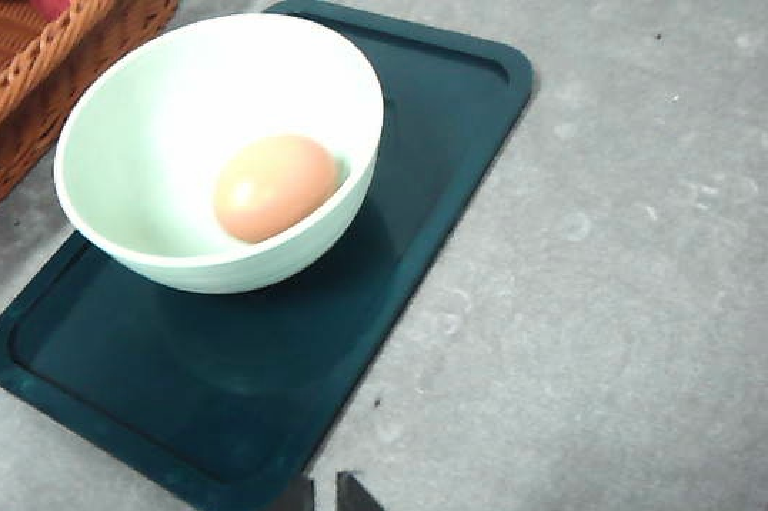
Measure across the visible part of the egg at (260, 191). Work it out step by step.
Real size ≈ 5.4 cm
Edge pixels: (219, 219), (325, 149)
Size in pixels = √((325 - 219)² + (219 - 149)²) = 127 px
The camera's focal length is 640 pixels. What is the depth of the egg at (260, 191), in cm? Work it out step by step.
Depth = focal length × real size / size in pixels = 640 × 5.4 / 127 = 27.2 cm
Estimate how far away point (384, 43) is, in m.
0.35
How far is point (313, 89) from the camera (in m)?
0.28
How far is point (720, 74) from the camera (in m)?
0.31
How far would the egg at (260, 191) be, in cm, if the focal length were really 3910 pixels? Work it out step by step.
Depth = focal length × real size / size in pixels = 3910 × 5.4 / 127 = 166.3 cm
